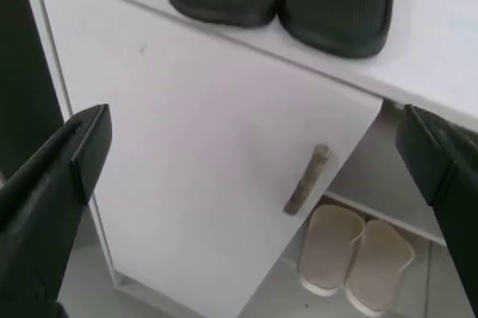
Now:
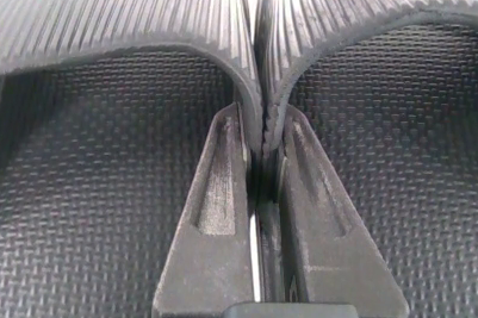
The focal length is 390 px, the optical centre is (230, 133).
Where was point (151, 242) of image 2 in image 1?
out of view
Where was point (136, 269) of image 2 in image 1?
out of view
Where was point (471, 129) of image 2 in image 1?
out of view
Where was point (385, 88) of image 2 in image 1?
out of view
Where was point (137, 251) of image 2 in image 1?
out of view
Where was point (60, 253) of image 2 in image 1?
out of view
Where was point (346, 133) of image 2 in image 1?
out of view
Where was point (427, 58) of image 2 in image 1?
out of view
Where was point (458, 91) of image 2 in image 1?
out of view
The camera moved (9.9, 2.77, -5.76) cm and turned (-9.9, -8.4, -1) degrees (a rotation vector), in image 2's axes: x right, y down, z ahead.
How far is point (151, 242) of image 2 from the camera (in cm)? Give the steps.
Same point in image 1: out of view, so can't triangulate
Depth by eye ≈ 12.0 cm
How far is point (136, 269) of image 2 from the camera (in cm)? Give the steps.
Same point in image 1: out of view, so can't triangulate
Depth by eye ≈ 11.6 cm
